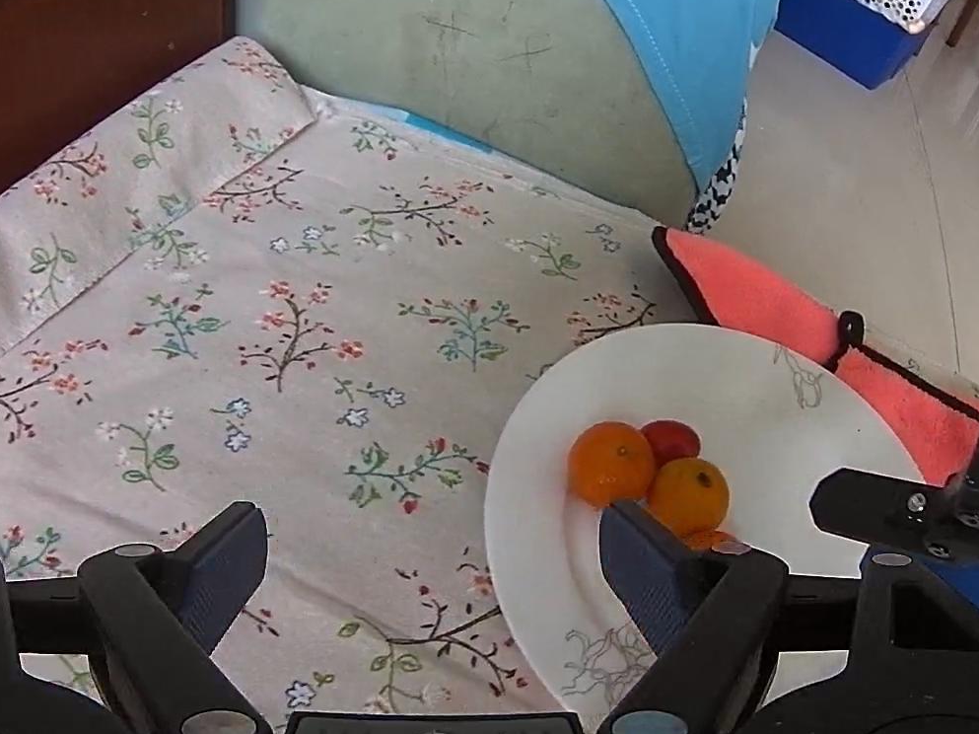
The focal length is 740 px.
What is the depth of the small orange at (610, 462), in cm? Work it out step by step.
True span ≈ 3.2 cm
Opposite edges: (567, 474), (651, 452)
Span in pixels = √((651 - 567)² + (474 - 452)²) = 87 px
Distance = focal length · true span / span in pixels = 740 · 3.2 / 87 = 27.2 cm
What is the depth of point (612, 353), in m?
0.310
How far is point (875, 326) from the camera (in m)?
0.885
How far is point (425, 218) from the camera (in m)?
0.377
